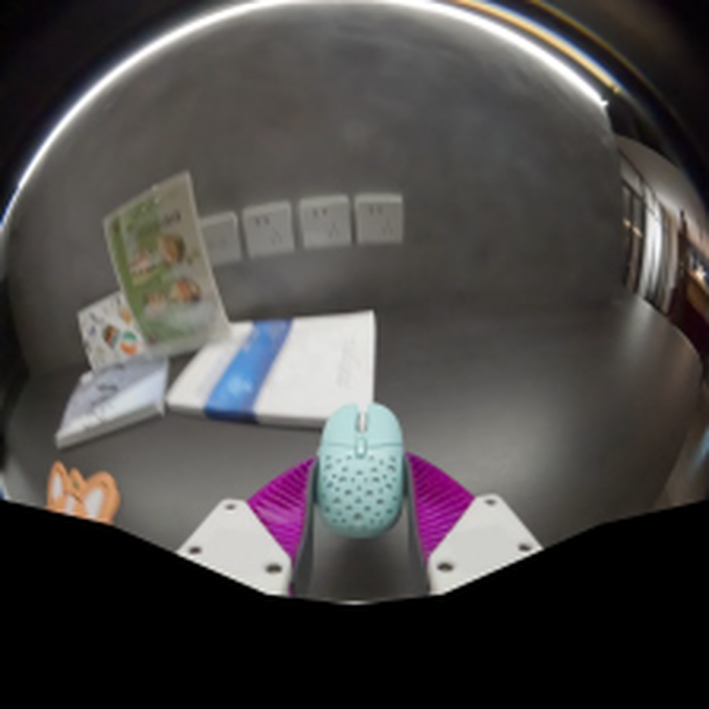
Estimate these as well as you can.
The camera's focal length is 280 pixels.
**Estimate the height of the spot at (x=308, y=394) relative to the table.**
about 2.3 cm

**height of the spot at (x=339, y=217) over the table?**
about 19.8 cm

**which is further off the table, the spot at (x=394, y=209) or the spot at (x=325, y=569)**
the spot at (x=394, y=209)

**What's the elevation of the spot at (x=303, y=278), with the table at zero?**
about 8.7 cm

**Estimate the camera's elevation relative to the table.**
about 25.5 cm

